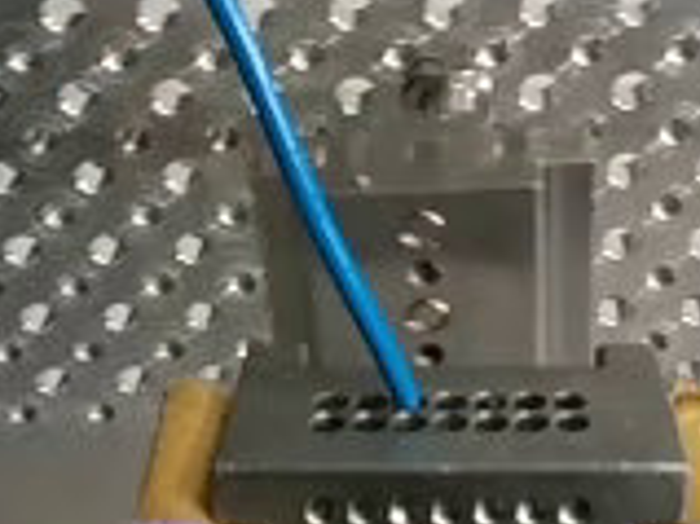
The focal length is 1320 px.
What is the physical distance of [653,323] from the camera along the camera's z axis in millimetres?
316

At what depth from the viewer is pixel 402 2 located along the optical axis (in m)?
0.27

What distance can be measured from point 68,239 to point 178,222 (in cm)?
2.7

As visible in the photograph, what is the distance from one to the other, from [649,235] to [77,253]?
0.437 ft

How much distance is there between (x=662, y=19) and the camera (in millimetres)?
271

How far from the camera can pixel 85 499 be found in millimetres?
362

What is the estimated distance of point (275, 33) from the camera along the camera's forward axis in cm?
27.9

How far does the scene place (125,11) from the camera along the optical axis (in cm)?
27.8

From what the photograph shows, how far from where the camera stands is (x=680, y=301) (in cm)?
31.1

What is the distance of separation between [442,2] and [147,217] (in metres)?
0.09

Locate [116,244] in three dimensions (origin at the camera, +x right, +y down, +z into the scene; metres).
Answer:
(-0.055, -0.004, 0.317)

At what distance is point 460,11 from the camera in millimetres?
273

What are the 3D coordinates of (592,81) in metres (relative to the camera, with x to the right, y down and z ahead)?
(0.052, -0.039, 0.280)

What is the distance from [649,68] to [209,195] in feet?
0.34

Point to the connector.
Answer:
[446,442]
